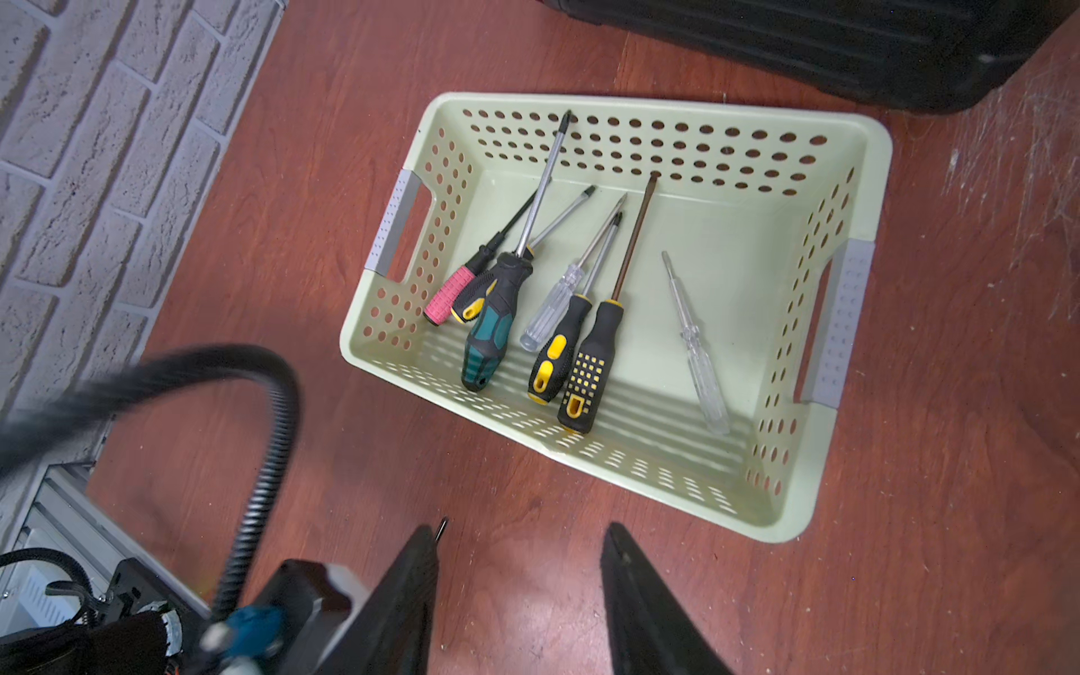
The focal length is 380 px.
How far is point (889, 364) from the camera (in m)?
0.238
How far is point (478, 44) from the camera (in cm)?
40.8
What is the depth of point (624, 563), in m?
0.079
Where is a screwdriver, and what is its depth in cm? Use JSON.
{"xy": [594, 359], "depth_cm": 27.1}
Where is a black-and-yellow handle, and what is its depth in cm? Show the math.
Location: (553, 364)
Edge pixels: (537, 402), (584, 296)
Size in the image = √((584 − 537)² + (402 − 296)²) = 116 px
Real size ≈ 8.4 cm
Distance = focal length × real size / size in the image = 380 × 8.4 / 116 = 27.5 cm
